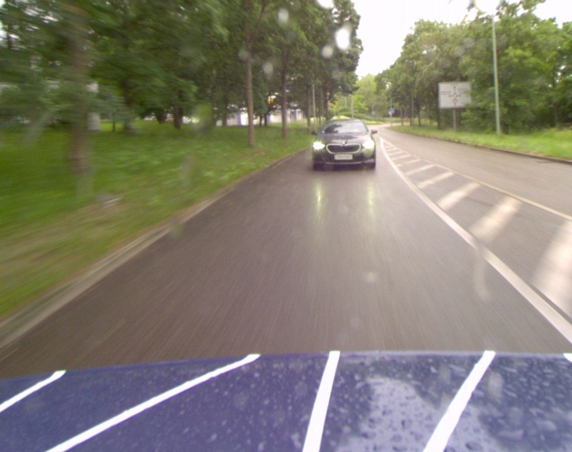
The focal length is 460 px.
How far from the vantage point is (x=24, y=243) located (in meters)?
5.57

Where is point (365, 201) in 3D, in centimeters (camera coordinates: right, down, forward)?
(155, -47, 875)

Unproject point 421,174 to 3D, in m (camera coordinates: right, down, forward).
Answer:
(3.63, -1.33, 11.88)

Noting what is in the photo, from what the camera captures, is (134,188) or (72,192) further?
(134,188)

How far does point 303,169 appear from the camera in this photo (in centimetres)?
1463

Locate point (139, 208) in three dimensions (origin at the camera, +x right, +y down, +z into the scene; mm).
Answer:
(-2225, -326, 7568)

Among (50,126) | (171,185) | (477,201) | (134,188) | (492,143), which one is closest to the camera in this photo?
(50,126)

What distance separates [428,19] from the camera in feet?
150

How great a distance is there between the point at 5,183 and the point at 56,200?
2010 millimetres

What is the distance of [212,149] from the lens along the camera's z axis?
16.8 m

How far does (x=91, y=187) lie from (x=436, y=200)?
578cm

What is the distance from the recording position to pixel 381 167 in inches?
538

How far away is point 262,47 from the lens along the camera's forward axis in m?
20.5

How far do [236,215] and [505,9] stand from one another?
25943 mm

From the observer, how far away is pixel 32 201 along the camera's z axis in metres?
6.69

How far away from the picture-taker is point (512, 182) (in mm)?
10047

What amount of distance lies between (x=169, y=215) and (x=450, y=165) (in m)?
9.24

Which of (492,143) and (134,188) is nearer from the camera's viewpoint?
(134,188)

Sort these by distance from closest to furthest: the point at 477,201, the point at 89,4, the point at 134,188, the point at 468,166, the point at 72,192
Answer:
the point at 89,4 < the point at 72,192 < the point at 477,201 < the point at 134,188 < the point at 468,166

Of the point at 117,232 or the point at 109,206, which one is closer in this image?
the point at 117,232

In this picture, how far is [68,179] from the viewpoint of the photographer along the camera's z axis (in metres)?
7.70

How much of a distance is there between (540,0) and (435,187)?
25.3m

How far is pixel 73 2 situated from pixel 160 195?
391cm
